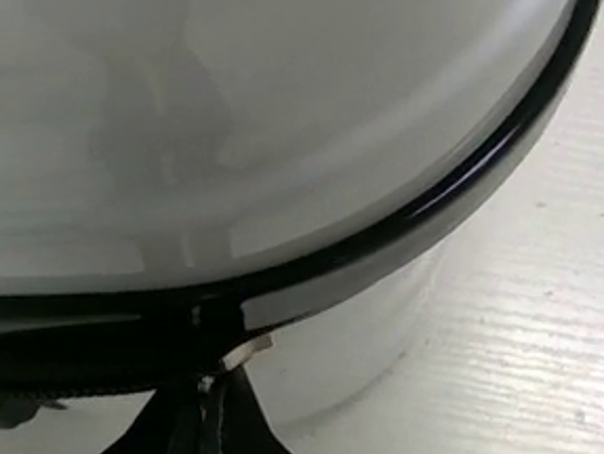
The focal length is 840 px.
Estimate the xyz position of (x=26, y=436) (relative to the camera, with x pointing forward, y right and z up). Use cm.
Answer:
(24.2, -8.3, -6.3)

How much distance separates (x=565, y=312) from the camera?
243 millimetres

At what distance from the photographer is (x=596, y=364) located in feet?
0.774

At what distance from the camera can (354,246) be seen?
0.384ft

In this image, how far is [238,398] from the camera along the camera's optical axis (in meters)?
0.121

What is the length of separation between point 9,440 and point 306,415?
9.0cm

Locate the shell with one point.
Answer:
[89,15]

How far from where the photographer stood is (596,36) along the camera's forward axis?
0.932 feet

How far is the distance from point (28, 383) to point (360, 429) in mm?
132

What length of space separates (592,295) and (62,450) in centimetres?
16.1

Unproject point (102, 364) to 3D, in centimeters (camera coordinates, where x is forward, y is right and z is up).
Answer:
(11.8, -2.9, -2.0)

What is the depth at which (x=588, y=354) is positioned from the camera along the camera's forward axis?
23.7 centimetres

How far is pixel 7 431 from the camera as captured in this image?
0.797 feet

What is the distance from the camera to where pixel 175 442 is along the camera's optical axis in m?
0.102
